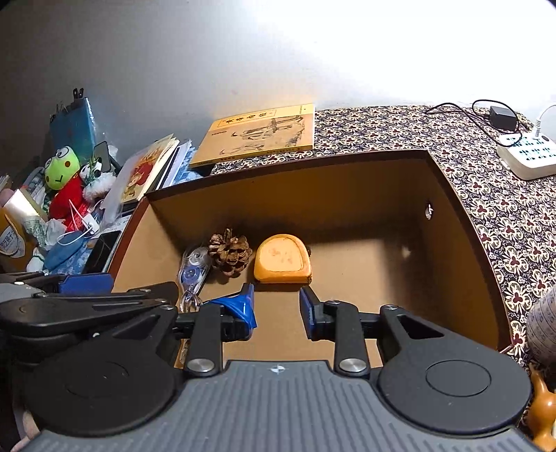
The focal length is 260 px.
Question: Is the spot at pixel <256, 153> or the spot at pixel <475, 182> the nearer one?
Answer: spot at pixel <475, 182>

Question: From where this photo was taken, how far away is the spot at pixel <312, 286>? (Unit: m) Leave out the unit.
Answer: 0.268

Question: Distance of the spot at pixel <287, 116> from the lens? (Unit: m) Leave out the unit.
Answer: 0.512

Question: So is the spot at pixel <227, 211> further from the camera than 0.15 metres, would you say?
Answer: Yes.

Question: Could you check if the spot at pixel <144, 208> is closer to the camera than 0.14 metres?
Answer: No.

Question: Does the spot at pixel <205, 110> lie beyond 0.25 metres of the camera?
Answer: Yes.

